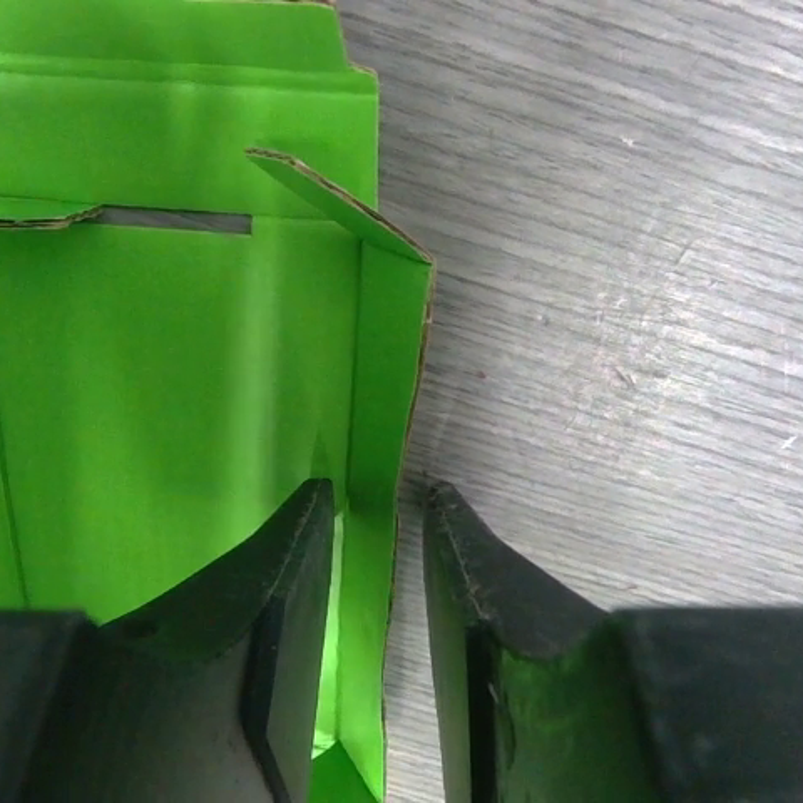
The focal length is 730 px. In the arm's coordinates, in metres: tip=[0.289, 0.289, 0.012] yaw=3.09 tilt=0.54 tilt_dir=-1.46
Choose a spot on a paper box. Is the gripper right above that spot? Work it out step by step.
Paper box: pixel (59, 383)
Going straight down, the gripper lands at: (373, 498)
Offset right in the picture ≈ -0.061 m
Offset up in the picture ≈ 0.025 m
Picture right, in the arm's axes = (cos(yaw), sin(yaw)) = (cos(3.09), sin(3.09)) = (-0.999, 0.052)
Picture up, in the arm's axes = (-sin(yaw), cos(yaw)) = (-0.052, -0.999)
Move = offset right * picture right + offset up * picture up = -0.061 * (-0.999, 0.052) + 0.025 * (-0.052, -0.999) = (0.060, -0.028) m
Goal = tip + move = (0.289, 0.289) + (0.060, -0.028) = (0.349, 0.261) m
Length of the move = sqrt(0.060^2 + (-0.028)^2) = 0.066 m
Lined up (within 0.02 m)? 0.066 >= 0.02, so no
